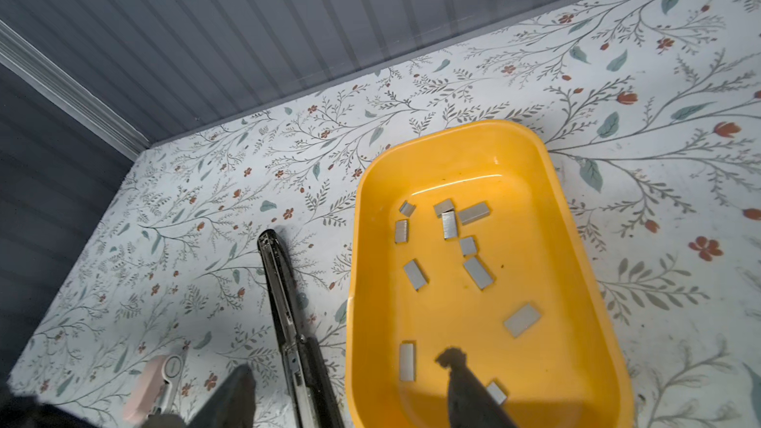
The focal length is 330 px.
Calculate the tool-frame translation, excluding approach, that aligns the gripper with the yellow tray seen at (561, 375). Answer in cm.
14.8 centimeters right, 11.8 centimeters down

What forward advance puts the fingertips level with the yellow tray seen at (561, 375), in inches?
3.4 inches

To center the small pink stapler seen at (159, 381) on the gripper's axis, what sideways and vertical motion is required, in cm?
21.0 centimeters left, 24.8 centimeters down

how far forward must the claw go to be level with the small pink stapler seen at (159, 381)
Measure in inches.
7.1 inches

